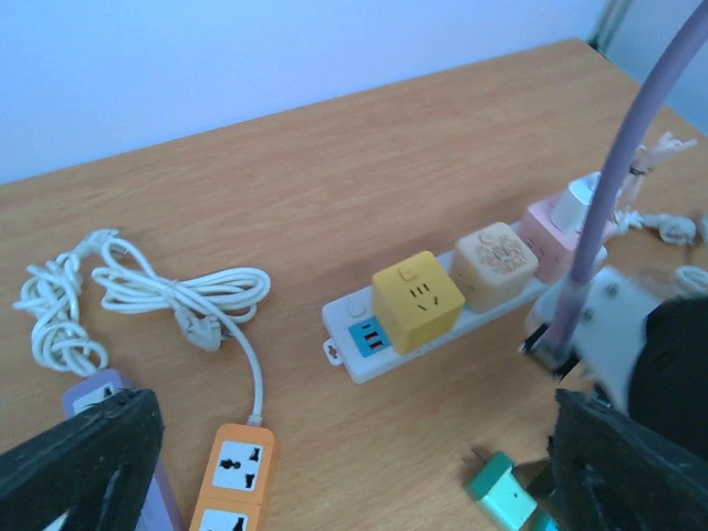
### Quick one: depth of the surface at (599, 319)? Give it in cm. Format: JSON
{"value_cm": 19.4}

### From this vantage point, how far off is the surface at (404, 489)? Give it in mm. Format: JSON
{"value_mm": 357}

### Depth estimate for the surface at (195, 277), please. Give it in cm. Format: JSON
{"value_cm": 47.4}

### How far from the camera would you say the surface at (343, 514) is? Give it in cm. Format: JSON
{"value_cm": 34.7}

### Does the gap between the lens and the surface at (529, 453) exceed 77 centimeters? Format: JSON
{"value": false}

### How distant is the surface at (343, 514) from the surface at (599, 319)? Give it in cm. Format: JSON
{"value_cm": 26.3}

